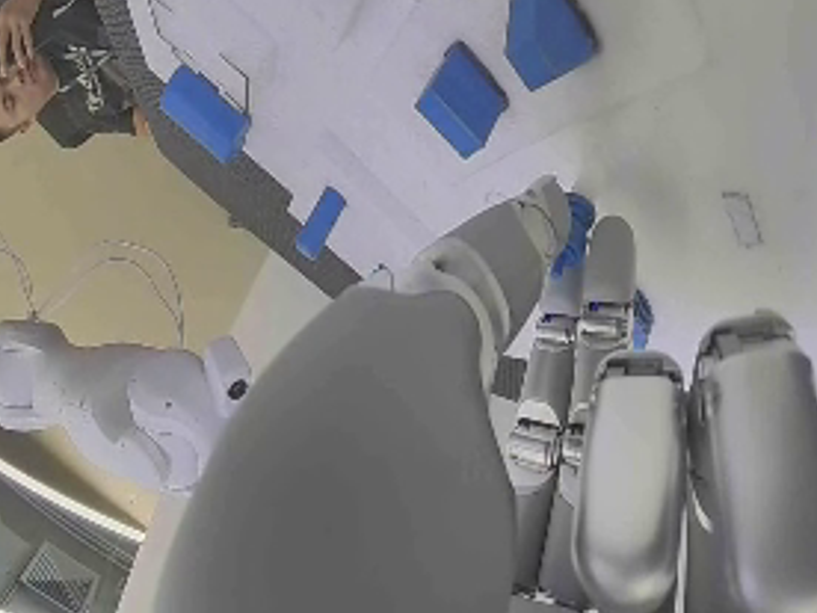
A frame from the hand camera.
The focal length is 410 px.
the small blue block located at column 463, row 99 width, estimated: 21 millimeters
